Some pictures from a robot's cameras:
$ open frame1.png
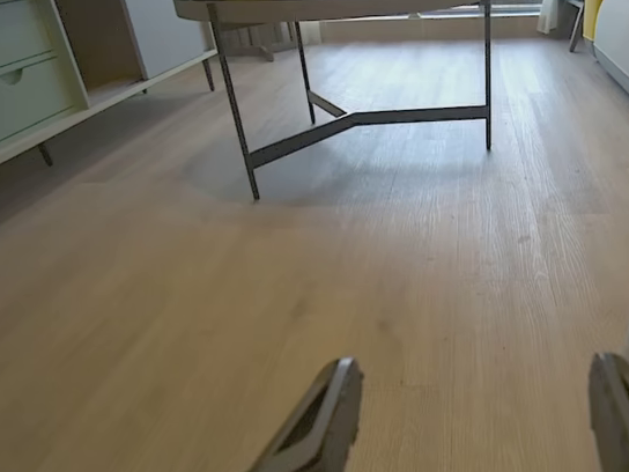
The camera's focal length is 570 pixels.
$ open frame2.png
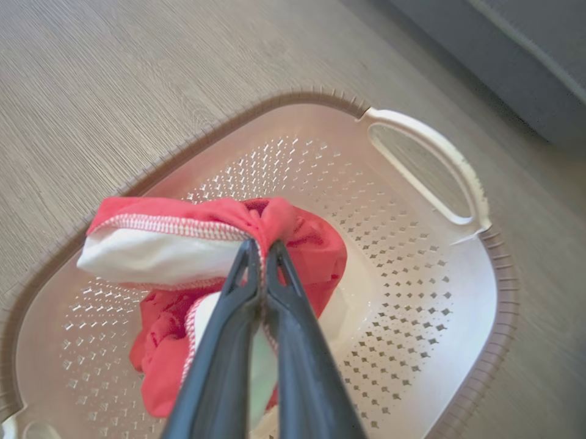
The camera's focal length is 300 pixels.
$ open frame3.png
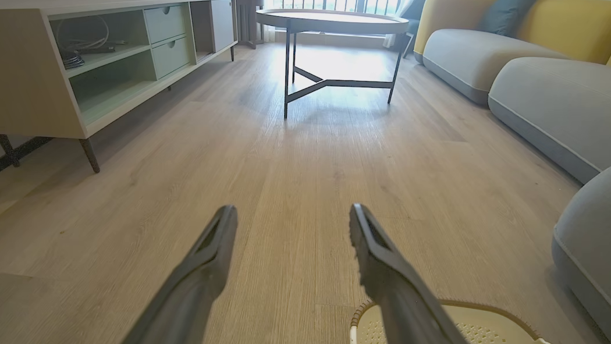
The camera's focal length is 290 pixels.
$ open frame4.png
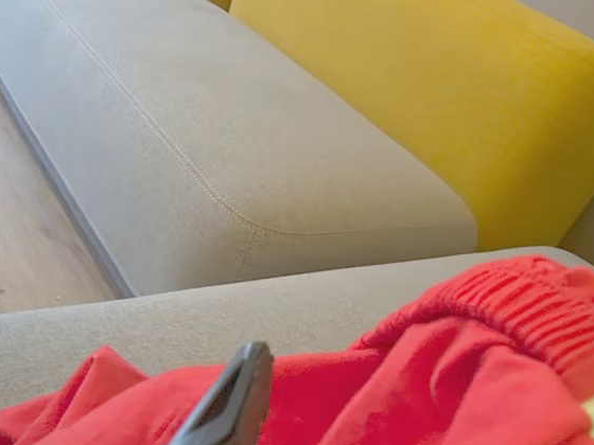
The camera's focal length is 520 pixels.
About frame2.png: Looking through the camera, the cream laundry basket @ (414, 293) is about 0.9 ft away.
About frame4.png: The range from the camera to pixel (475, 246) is 2.9 ft.
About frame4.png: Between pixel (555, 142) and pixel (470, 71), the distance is 0.7 ft.
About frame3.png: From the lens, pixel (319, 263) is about 2.4 ft away.
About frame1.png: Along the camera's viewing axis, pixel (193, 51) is 8.3 ft out.
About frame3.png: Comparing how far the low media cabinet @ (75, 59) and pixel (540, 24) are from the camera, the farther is pixel (540, 24).
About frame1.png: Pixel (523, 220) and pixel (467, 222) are 0.4 ft apart.
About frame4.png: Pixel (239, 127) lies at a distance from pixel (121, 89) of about 0.6 ft.
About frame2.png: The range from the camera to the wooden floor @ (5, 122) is 1.0 ft.
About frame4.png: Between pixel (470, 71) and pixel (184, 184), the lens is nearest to pixel (184, 184).
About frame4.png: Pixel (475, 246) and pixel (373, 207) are 0.9 ft apart.
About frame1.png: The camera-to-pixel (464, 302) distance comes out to 3.3 ft.
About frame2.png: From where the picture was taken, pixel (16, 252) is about 1.0 ft away.
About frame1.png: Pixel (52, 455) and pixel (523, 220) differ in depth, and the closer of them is pixel (52, 455).
